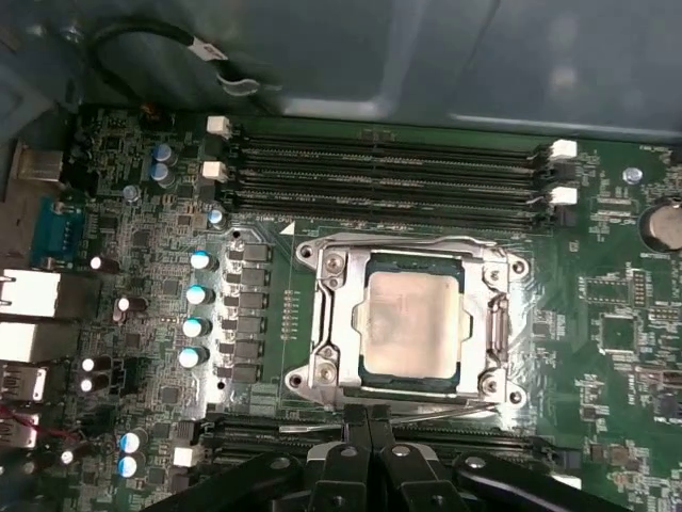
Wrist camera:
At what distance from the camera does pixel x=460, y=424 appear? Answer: 0.177 m
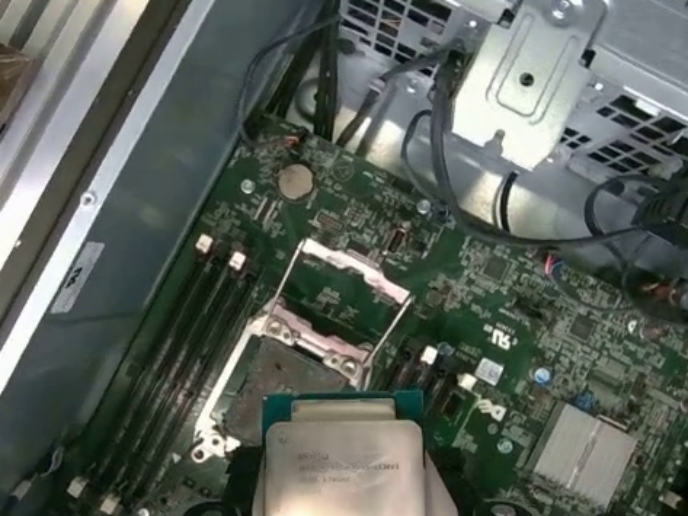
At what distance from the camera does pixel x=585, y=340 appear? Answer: 0.331 m
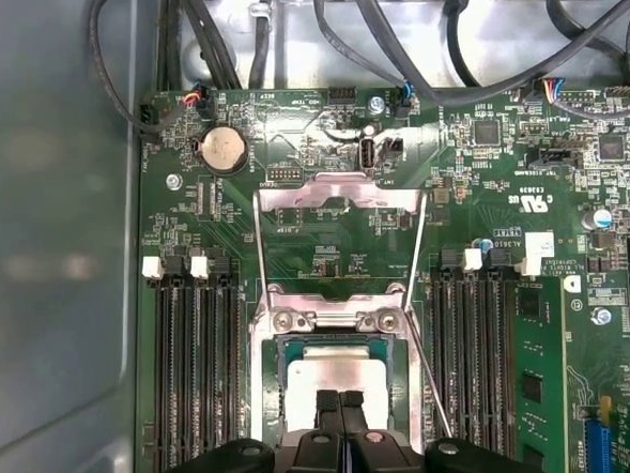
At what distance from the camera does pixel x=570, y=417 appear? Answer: 0.187 m
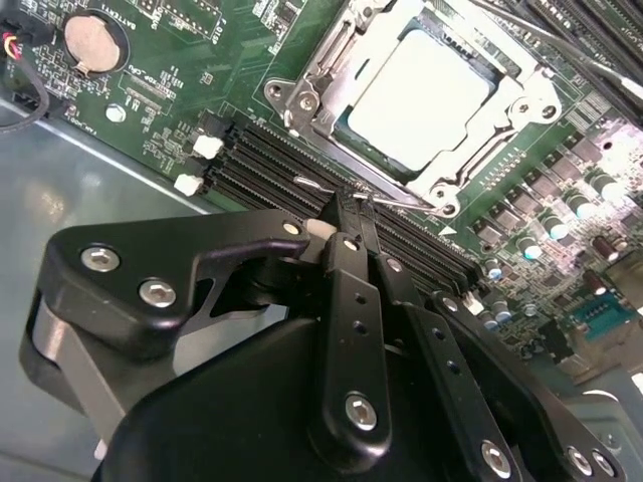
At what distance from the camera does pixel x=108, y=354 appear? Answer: 0.067 m
